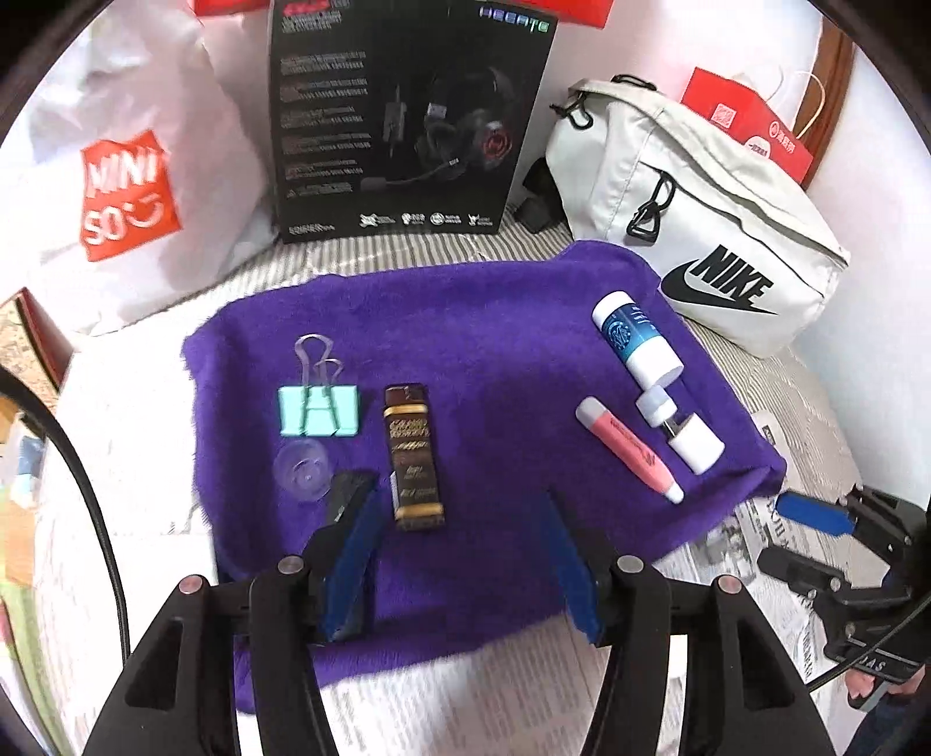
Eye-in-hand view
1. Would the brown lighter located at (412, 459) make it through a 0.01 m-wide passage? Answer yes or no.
no
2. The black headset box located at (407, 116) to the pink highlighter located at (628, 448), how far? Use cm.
It comes to 28.4 cm.
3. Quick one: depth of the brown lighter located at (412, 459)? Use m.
Maybe 0.175 m.
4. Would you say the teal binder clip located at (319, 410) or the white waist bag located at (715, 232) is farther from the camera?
That would be the white waist bag.
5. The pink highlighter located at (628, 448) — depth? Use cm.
Estimated at 19.6 cm.
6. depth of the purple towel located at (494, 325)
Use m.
It's roughly 0.247 m from the lens.
